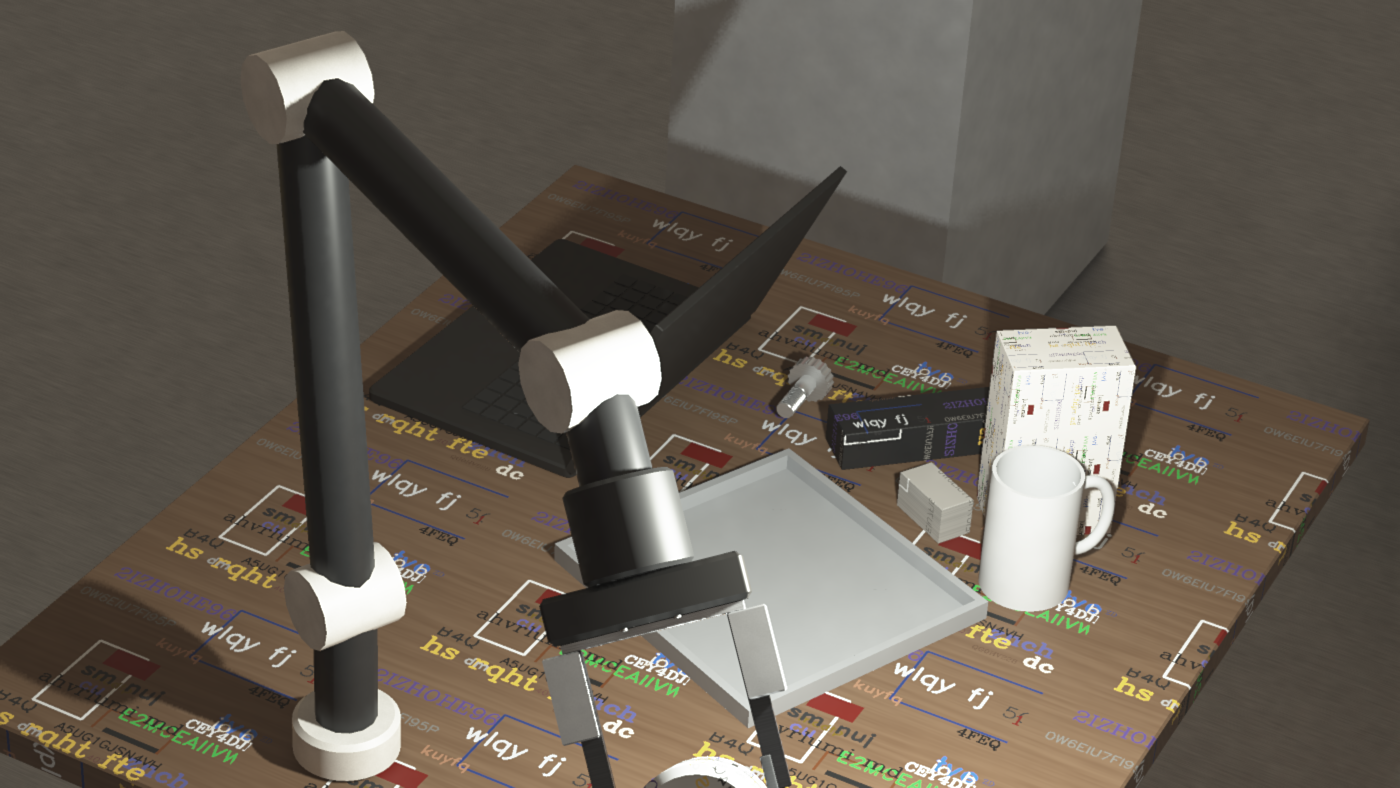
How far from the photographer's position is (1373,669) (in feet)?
12.07

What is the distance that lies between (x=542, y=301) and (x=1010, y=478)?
0.69 meters

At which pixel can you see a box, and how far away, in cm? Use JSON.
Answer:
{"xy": [1061, 403], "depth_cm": 262.0}

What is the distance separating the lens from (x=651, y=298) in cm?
294.5

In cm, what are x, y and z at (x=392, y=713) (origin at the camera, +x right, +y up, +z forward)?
(-22.8, -23.7, 241.1)

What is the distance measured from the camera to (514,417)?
277.7 centimetres

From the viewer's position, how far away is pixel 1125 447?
9.219 feet

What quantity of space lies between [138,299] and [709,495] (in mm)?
1659

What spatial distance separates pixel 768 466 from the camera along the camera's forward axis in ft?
8.98

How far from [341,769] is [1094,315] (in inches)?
81.57

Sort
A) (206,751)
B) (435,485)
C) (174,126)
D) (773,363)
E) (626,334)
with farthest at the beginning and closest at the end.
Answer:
(174,126) → (773,363) → (435,485) → (206,751) → (626,334)

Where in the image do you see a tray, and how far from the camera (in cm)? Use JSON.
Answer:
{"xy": [808, 584], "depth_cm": 262.1}

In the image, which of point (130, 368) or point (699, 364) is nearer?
point (699, 364)

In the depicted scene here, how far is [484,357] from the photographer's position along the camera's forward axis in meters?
2.85

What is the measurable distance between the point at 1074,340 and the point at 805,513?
0.27 meters

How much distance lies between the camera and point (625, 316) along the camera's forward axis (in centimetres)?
203.0

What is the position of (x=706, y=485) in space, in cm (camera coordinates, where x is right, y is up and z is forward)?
(0.5, -7.6, 270.3)

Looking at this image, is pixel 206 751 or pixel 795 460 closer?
pixel 206 751

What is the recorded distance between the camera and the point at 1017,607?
2610 mm
